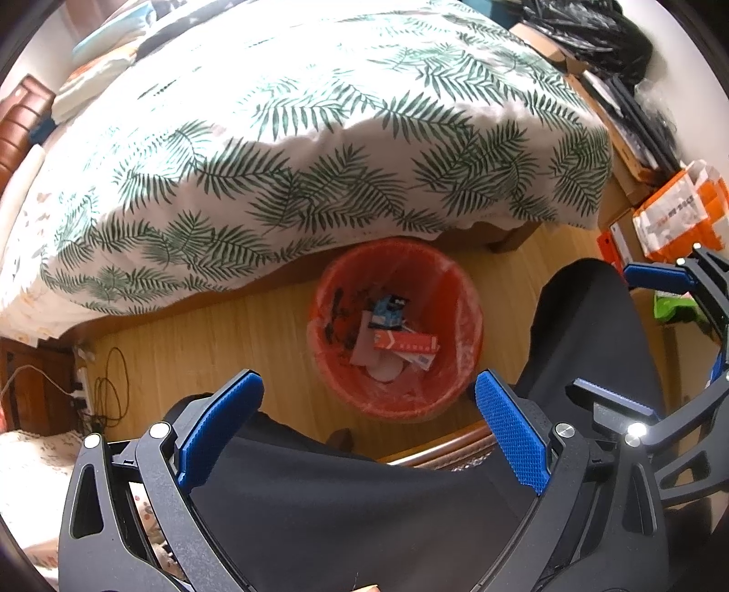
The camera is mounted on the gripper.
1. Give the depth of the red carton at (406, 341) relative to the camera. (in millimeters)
595 mm
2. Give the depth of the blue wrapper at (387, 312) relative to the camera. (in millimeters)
625 mm
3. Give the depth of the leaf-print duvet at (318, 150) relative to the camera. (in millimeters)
257 mm
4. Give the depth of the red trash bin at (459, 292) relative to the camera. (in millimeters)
495 mm
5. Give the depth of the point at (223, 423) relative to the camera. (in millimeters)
85 mm
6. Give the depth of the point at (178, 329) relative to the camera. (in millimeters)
766 mm
